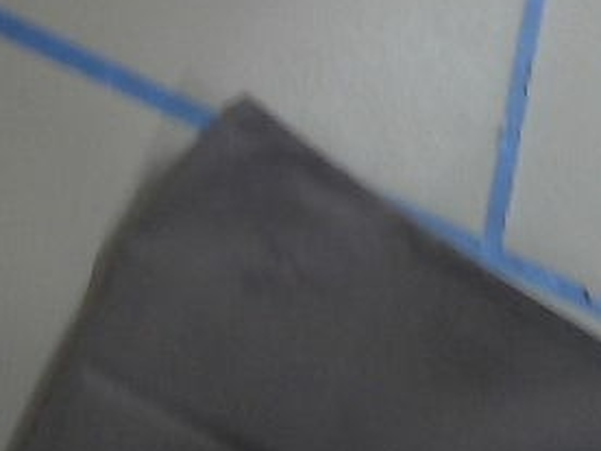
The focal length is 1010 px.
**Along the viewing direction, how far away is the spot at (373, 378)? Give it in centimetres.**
38.3 cm

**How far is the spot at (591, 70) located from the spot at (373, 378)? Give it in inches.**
7.6 in

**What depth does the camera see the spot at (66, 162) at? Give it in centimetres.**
35.7 cm

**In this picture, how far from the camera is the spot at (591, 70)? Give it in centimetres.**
47.5 cm

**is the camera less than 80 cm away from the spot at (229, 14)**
yes

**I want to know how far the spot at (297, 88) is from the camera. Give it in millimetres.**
405 mm

